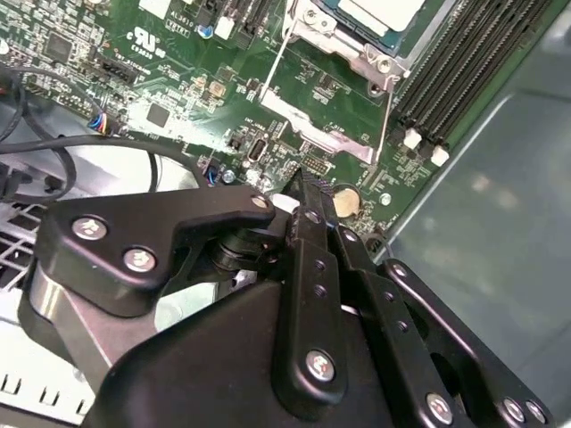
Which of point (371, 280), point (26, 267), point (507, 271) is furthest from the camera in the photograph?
point (26, 267)

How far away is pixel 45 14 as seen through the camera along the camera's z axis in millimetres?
180

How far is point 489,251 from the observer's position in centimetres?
16.4

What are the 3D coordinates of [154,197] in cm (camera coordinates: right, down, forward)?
(-3.4, -0.4, 9.2)

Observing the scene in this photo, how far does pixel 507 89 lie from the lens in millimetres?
201

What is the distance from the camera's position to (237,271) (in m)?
0.12

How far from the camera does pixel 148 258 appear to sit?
0.239ft

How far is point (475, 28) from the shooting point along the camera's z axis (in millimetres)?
188

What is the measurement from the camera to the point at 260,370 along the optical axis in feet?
0.22

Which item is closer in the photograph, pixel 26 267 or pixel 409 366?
pixel 409 366

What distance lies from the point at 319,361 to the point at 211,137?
0.559 feet

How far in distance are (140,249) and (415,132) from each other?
170mm

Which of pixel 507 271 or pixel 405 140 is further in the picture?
pixel 405 140

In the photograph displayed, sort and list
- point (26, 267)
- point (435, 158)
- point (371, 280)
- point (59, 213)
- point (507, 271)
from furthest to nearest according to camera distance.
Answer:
point (435, 158)
point (26, 267)
point (507, 271)
point (371, 280)
point (59, 213)

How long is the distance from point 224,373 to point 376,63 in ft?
0.58

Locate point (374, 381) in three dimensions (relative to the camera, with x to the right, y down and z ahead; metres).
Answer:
(0.020, 0.037, 0.077)

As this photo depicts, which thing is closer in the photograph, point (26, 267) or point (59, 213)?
point (59, 213)

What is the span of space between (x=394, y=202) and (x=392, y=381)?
17.3 centimetres

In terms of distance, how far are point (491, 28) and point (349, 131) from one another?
92 mm

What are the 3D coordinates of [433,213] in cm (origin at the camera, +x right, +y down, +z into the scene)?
(9.0, 0.1, 21.3)

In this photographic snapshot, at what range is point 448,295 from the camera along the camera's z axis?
174 millimetres

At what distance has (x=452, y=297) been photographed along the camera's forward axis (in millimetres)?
171
